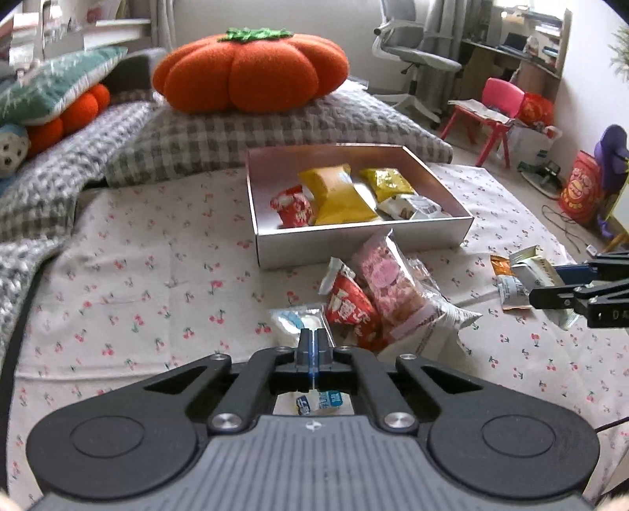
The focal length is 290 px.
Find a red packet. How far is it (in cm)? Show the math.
Position in the image: (293, 206)
Edge pixels: (280, 216), (309, 201)
Apparent size = sqrt((309 - 280)^2 + (216 - 201)^2) = 33 px
Physical size ≈ 3.7 cm
Distance = focal length * physical size / apparent size = 290 * 3.7 / 33 = 32.5 cm
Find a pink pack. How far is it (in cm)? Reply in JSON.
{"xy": [387, 283], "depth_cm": 23.4}
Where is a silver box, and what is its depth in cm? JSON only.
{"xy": [275, 252], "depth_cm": 27.7}
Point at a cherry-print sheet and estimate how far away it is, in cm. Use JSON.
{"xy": [130, 283], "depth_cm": 27.0}
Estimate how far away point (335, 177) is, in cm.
33.5
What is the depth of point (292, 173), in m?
0.42
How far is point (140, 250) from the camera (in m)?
0.30
